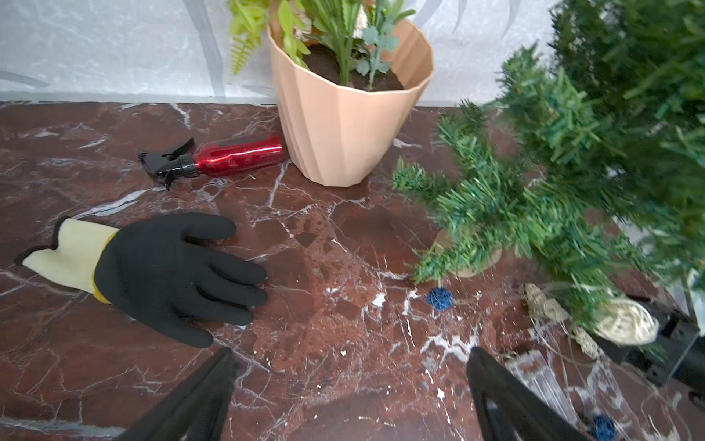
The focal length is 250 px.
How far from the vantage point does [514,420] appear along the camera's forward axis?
0.231 ft

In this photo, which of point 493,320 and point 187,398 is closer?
point 187,398

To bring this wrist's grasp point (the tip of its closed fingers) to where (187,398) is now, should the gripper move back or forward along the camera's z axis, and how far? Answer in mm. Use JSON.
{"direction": "back", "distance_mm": 27}

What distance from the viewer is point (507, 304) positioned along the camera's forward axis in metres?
0.377

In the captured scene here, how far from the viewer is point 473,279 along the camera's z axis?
38.4cm

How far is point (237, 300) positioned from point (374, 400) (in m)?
0.189

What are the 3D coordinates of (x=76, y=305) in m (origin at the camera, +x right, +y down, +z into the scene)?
(-0.294, 0.086, 0.264)

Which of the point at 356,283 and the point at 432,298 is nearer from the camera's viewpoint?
the point at 432,298

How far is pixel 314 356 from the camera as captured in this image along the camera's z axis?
29.0cm

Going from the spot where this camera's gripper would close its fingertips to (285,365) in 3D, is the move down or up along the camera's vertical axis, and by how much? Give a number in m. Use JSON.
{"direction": "down", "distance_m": 0.104}

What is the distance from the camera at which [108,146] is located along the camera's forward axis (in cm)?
35.6

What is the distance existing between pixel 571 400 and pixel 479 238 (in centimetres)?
29.6

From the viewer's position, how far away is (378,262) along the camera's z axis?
36.3 centimetres

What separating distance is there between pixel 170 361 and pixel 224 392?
0.241 m

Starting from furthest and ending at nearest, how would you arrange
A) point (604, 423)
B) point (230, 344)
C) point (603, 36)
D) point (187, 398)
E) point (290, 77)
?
point (604, 423) → point (230, 344) → point (290, 77) → point (603, 36) → point (187, 398)

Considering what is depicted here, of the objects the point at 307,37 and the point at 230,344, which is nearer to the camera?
the point at 230,344

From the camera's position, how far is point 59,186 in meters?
0.316

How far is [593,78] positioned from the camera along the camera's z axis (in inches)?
7.19

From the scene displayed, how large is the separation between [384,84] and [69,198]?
437 mm

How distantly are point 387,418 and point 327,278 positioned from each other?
163 millimetres

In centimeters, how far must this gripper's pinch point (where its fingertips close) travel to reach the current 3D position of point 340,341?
22.7

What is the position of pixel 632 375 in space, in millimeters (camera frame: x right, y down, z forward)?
(419, 217, 367)

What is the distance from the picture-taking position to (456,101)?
62.7cm

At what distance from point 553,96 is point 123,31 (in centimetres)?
53.3

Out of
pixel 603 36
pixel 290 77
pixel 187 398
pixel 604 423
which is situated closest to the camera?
pixel 187 398

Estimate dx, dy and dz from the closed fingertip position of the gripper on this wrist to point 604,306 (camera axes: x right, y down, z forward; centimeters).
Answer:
(19.1, 1.1, 9.0)

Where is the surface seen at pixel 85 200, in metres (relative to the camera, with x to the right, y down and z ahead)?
(-0.339, -0.022, 0.315)
